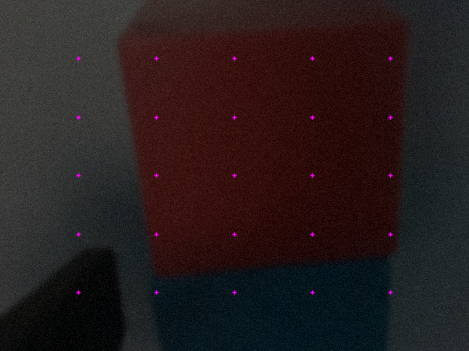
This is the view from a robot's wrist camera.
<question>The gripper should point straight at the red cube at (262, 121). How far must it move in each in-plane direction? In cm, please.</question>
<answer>0.6 centimeters to the left, then 4.0 centimeters up</answer>
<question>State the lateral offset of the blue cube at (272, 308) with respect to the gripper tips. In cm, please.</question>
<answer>0.5 centimeters to the left</answer>
